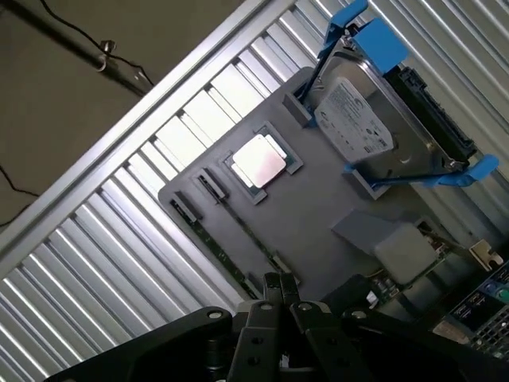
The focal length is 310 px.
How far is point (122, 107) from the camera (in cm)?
113.5
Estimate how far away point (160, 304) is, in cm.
33.3
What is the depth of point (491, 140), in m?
0.321
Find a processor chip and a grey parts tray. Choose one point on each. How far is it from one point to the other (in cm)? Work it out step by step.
Processor chip: at (258, 161), depth ≈ 30.5 cm
Grey parts tray: at (273, 224), depth ≈ 32.0 cm
Difference across the image ≈ 6.5 cm
Depth difference = 32.0 - 30.5 = 1.5 cm
Distance = √(difference across the image² + depth difference²) = √(6.5² + 1.5²) = 6.7 cm
